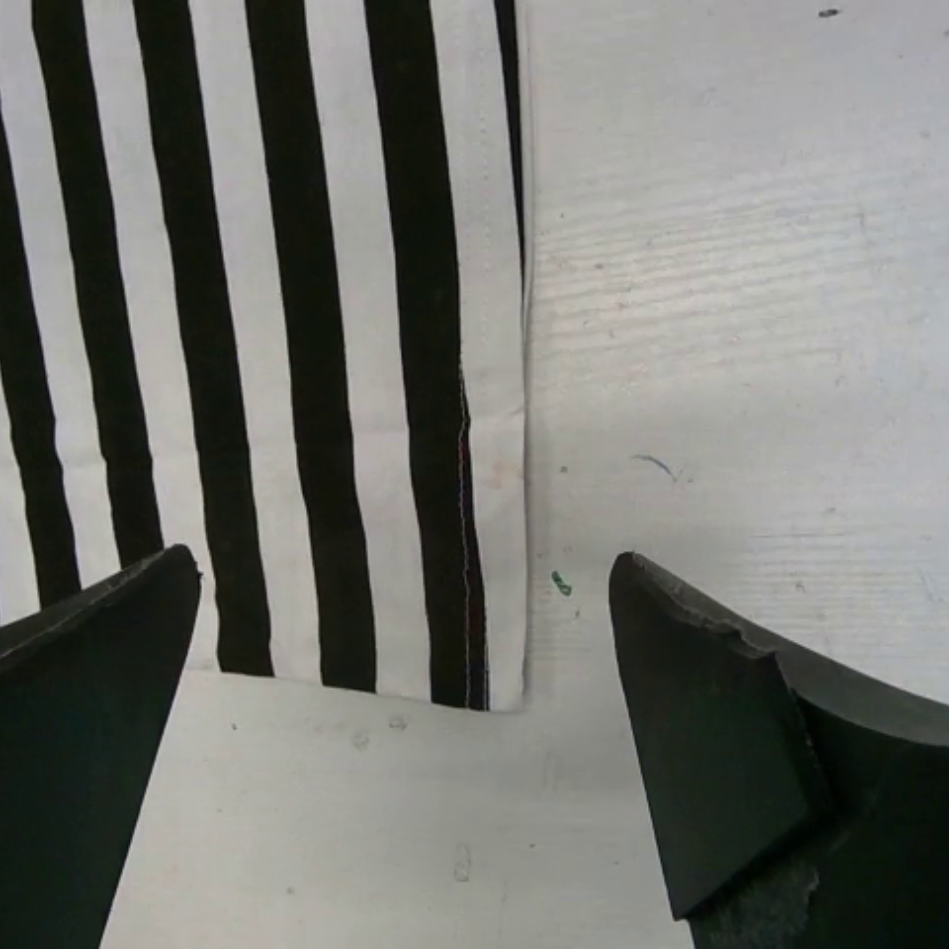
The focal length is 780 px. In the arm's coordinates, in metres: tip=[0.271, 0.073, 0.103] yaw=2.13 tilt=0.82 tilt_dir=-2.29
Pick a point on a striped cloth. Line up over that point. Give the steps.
Striped cloth: pixel (163, 267)
Going straight down, the gripper lands at: (501, 511)
Offset right in the image ≈ -0.115 m
Offset up in the image ≈ 0.077 m
Image right, in the arm's axes = (cos(yaw), sin(yaw)) = (cos(2.13), sin(2.13)) = (-0.531, 0.848)
Image up, in the arm's axes = (-sin(yaw), cos(yaw)) = (-0.848, -0.531)
Move = offset right × image right + offset up × image up = -0.115 × (-0.531, 0.848) + 0.077 × (-0.848, -0.531) = (-0.004, -0.138) m
Target = tip + move = (0.271, 0.073) + (-0.004, -0.138) = (0.267, -0.065) m
Distance to move = √((-0.004)² + (-0.138)²) = 0.138 m
Already lined up (within 0.02 m)? 0.138 ≥ 0.02, so no
